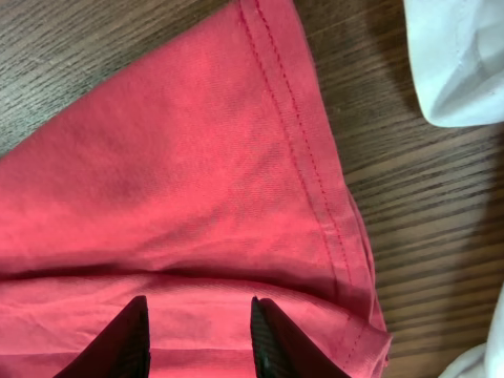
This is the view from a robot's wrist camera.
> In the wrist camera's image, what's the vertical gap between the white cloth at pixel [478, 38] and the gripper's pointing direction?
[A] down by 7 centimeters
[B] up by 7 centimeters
[B] up by 7 centimeters
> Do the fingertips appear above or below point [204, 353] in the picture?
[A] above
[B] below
[A] above
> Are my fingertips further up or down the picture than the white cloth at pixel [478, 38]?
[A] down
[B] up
[A] down
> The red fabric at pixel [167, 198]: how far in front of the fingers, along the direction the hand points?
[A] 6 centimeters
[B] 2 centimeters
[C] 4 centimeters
[A] 6 centimeters
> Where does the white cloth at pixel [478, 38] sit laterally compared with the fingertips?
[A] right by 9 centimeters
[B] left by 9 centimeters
[A] right by 9 centimeters
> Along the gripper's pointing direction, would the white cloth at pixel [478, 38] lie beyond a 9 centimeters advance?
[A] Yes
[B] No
[B] No
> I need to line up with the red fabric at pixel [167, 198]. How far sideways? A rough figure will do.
left by 2 centimeters
